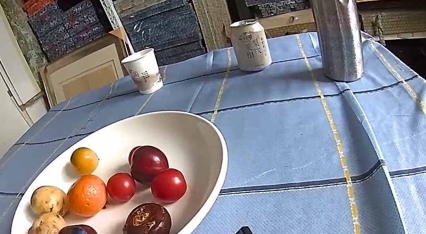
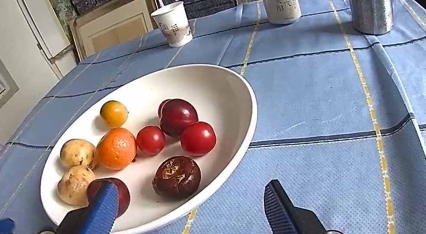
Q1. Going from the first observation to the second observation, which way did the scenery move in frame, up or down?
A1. Up

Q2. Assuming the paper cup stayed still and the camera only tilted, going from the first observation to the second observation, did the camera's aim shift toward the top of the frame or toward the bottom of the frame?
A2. Toward the bottom of the frame

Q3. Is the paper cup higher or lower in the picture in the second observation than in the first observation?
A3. Higher

